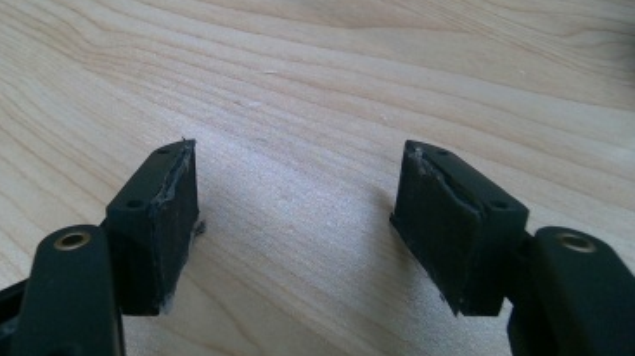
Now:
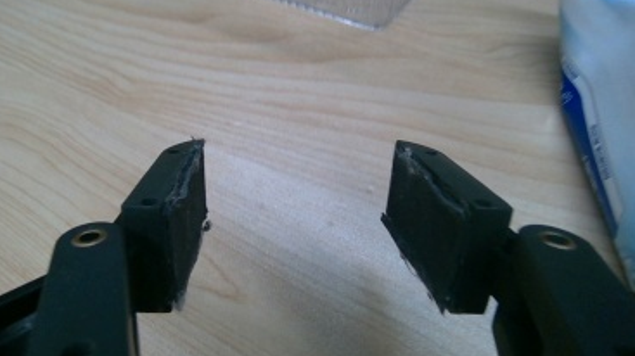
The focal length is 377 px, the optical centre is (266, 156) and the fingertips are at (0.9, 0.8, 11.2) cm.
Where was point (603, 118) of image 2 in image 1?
out of view
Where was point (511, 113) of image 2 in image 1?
[600, 119]
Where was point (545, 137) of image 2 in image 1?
out of view
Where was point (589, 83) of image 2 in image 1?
out of view
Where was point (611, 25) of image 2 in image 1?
out of view
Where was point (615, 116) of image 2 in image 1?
out of view
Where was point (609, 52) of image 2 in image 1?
out of view
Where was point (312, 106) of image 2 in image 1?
[351, 88]
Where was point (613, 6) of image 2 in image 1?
out of view
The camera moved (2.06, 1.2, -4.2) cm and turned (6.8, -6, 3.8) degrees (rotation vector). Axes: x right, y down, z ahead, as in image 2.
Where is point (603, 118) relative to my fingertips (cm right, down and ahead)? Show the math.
Same point in image 1: out of view, so can't triangulate
Depth by eye ~ 12.7 cm
Right of the camera = (x - centre x) * depth / focal length = (603 - 266) * 12.7 / 377 = 11.4 cm
Down from the camera = (y - centre y) * depth / focal length = (118 - 156) * 12.7 / 377 = -1.3 cm
From the fingertips = (right, down, depth) - fingertips = (11.4, -1.3, 12.7) - (0.9, 0.8, 11.2) = (10.5, -2.1, 1.5) cm
Would closing now pinch that exact spot? no
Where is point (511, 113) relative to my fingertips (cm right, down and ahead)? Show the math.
Same point in image 1: (600, 119)
Lens distortion: small
Without the rotation = (600, 119) rotated by (-6.8, 6, -3.8) degrees = (672, 137)
Disparity in x = 672 - 511 = 161 px
Pixels from centre = 672 - 266 = 406 px
Depth = (focal length * move right - pixels from centre * move ahead) / disparity = (377 * 2.06 - 406 * (-4.2)) / 161 = (776.62 - (-1705.2)) / 161 = 2481.82 / 161 = 15.4 cm
Right of the camera = (x - centre x) * depth / focal length = (511 - 266) * 15.4 / 377 = 10.0 cm
Down from the camera = (y - centre y) * depth / focal length = (113 - 156) * 15.4 / 377 = -1.8 cm
From the fingertips = (right, down, depth) - fingertips = (10.0, -1.8, 15.4) - (0.9, 0.8, 11.2) = (9.1, -2.6, 4.2) cm
Would closing now pinch that exact spot? no
